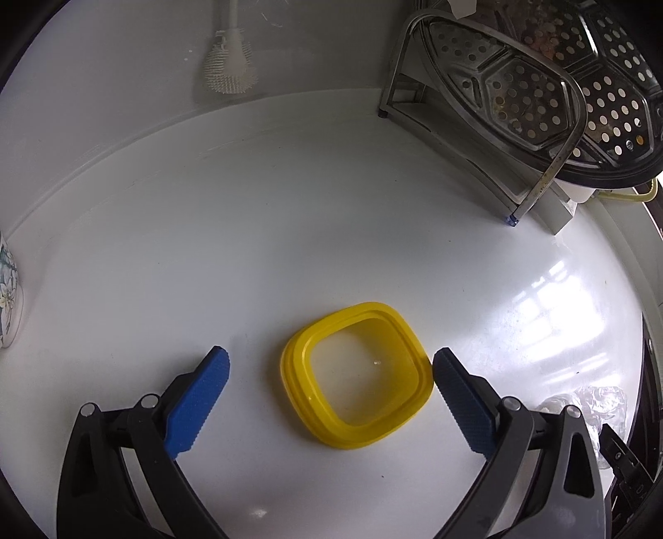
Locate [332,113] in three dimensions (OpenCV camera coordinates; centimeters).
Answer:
(0.2, -18.8, 24.7)

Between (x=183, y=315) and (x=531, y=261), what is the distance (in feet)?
0.938

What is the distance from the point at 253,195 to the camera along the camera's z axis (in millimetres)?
176

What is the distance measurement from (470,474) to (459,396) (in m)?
0.074

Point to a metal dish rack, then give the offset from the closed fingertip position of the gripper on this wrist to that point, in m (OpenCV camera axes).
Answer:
[476,124], offset (0.147, -0.189, 0.059)

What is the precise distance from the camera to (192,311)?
0.127m

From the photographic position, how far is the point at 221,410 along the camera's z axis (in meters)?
0.104

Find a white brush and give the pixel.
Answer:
(228, 66)

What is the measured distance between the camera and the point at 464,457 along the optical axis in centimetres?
10.3

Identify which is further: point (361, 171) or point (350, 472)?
point (361, 171)

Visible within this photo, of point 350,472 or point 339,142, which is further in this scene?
point 339,142

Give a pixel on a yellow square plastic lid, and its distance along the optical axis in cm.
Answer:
(357, 375), 12.1 cm

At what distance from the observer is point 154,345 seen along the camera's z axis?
11.3cm

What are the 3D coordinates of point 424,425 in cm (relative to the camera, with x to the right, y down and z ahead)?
(4.9, 7.8, 11.2)

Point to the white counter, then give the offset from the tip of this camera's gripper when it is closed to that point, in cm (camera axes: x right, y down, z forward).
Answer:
(290, 207), offset (-2.9, -8.5, 4.4)

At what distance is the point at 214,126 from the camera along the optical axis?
186 millimetres

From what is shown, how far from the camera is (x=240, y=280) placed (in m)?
0.141

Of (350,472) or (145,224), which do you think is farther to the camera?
(145,224)

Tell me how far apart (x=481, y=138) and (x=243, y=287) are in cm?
30.7

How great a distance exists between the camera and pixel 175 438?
5.7 cm

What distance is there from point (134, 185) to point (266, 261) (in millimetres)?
163
